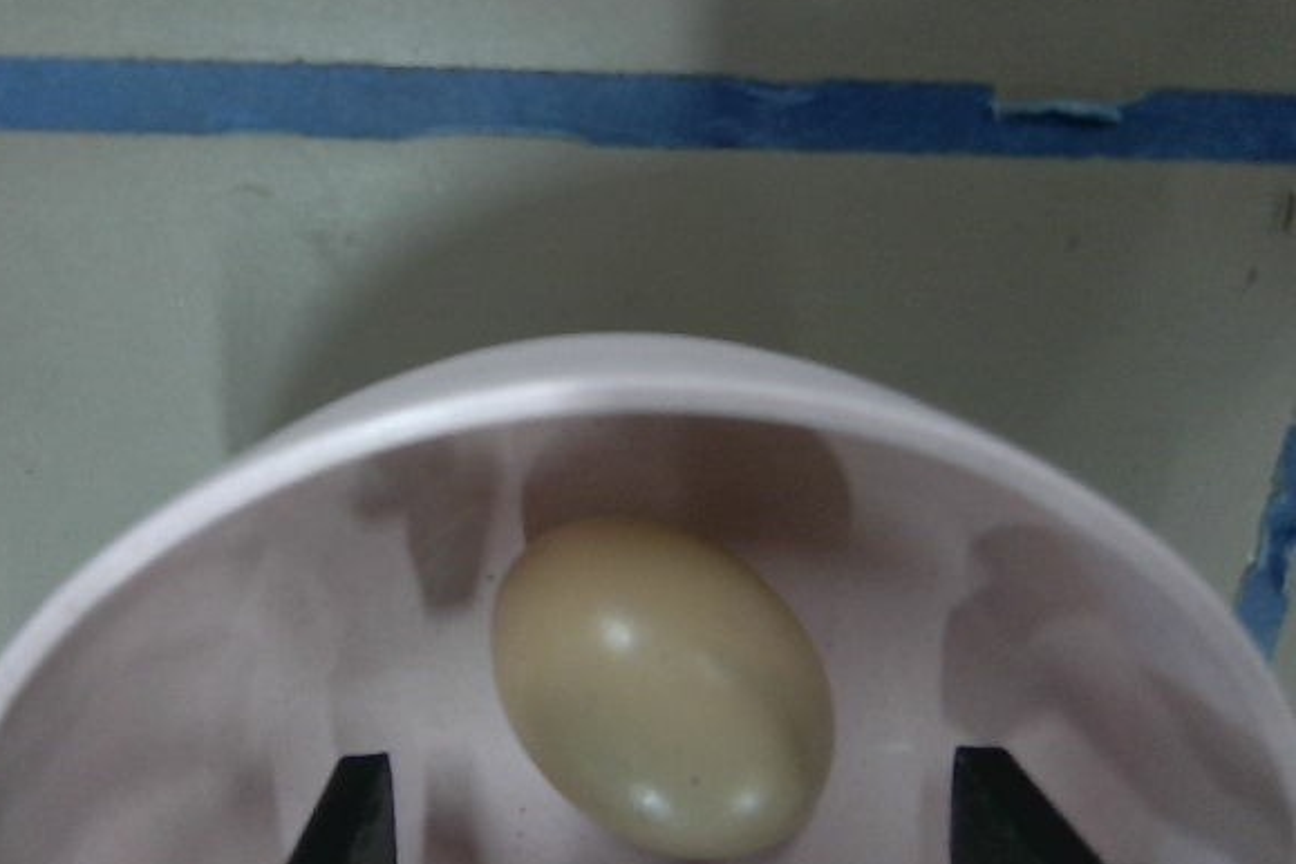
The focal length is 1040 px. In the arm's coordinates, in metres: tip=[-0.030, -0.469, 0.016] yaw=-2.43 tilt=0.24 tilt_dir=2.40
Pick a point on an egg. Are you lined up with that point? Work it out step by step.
Egg: at (663, 688)
Where the gripper would land: (666, 790)
Gap right in the picture ~ -0.002 m
Gap up in the picture ~ 0.028 m
Picture right, in the arm's axes = (cos(yaw), sin(yaw)) = (cos(-2.43), sin(-2.43)) = (-0.757, -0.653)
Picture up, in the arm's axes = (-sin(yaw), cos(yaw)) = (0.653, -0.757)
Move = gap right * picture right + gap up * picture up = -0.002 * (-0.757, -0.653) + 0.028 * (0.653, -0.757) = (0.020, -0.020) m
Goal = tip + move = (-0.030, -0.469) + (0.020, -0.020) = (-0.010, -0.489) m
Length of the move = sqrt(0.020**2 + (-0.020)**2) = 0.028 m
Lined up (within 0.02 m)? 0.028 >= 0.02, so no
